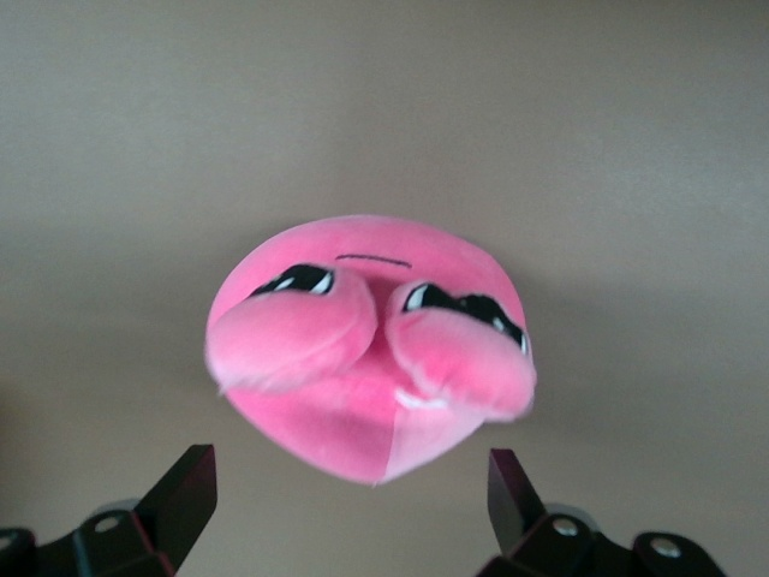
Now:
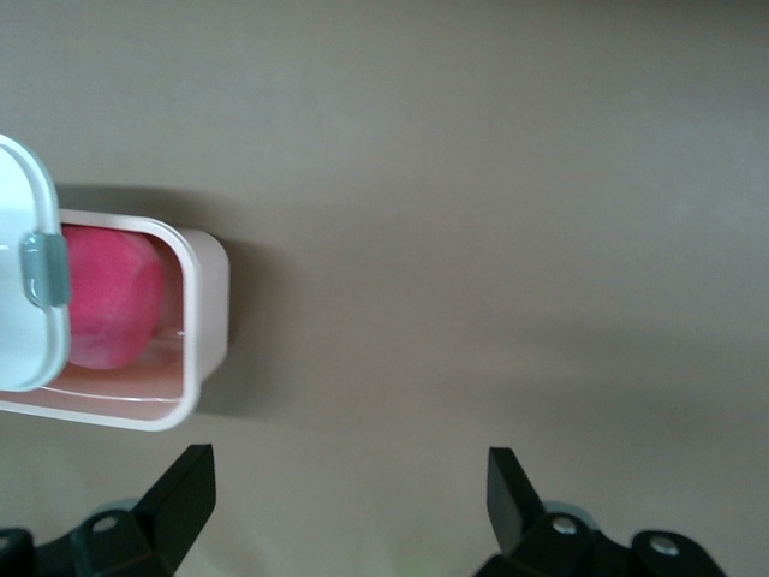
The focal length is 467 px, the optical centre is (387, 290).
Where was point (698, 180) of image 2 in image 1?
[679, 274]
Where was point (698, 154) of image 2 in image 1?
[679, 233]
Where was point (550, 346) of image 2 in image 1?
[456, 530]
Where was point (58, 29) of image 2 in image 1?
out of view
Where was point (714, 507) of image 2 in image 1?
out of view
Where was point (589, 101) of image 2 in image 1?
[505, 145]
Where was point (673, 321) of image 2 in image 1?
[642, 487]
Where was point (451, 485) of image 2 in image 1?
out of view
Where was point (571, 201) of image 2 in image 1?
hidden
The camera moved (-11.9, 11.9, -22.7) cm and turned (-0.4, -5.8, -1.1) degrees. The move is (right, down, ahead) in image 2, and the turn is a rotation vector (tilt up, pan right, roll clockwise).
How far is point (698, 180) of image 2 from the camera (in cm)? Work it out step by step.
In image 1: (679, 274)
Lens distortion: small
With the camera's turn undone = (679, 274) rotated by (0.4, 5.8, 1.1) degrees = (750, 276)
Shift in y = 276 - 180 = 96 px
Pixels from centre = 276 - 290 = -14 px
Depth = (focal length * move down - pixels from centre * move ahead) / shift = (467 * 11.9 - (-14) * (-22.7)) / 96 = (5557.3 - 317.8) / 96 = 5239.5 / 96 = 54.6 cm
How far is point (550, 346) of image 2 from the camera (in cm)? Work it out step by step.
In image 1: (456, 530)
Lens distortion: small
With the camera's turn undone = (456, 530) rotated by (0.4, 5.8, 1.1) degrees = (500, 532)
Shift in y = 532 - 346 = 186 px
Pixels from centre = 532 - 290 = 242 px
Depth = (focal length * move down - pixels from centre * move ahead) / shift = (467 * 11.9 - 242 * (-22.7)) / 186 = (5557.3 - (-5493.4)) / 186 = 11050.7 / 186 = 59.4 cm
